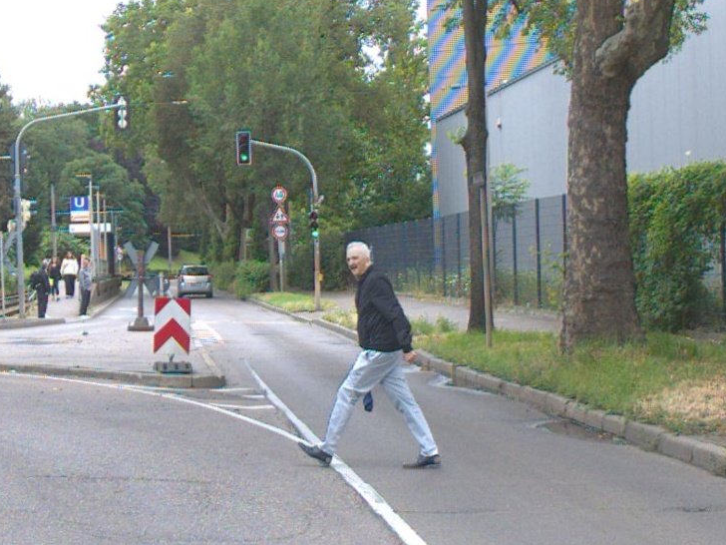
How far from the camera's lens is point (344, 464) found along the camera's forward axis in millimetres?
12930

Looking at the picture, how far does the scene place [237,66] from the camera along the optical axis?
67.6 m

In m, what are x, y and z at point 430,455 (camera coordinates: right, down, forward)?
(0.52, 1.38, 12.91)

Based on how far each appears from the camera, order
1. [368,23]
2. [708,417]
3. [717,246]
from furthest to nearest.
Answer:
[368,23], [717,246], [708,417]

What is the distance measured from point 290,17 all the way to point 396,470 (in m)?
56.5

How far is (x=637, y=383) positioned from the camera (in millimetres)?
17082

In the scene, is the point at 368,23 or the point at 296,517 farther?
the point at 368,23

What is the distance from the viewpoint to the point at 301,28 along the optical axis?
68993 mm

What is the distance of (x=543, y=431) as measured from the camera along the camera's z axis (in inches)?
642

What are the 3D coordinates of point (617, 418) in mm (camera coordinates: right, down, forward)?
(2483, 1368, 16223)

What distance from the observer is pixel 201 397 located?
19255mm

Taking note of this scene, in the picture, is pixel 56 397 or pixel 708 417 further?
pixel 56 397

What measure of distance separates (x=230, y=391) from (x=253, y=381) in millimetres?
1909

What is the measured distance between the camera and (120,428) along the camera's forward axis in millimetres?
15392

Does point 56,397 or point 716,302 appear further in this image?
point 716,302

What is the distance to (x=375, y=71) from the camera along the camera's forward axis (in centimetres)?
7809

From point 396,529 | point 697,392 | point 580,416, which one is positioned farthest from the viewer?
point 580,416

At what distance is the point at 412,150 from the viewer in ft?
262

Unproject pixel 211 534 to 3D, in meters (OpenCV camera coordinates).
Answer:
(-0.88, 1.46, 9.37)

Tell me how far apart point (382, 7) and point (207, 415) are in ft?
192

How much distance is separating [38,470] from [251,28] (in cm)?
5713

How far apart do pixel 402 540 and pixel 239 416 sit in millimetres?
7880

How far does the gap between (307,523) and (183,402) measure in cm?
875
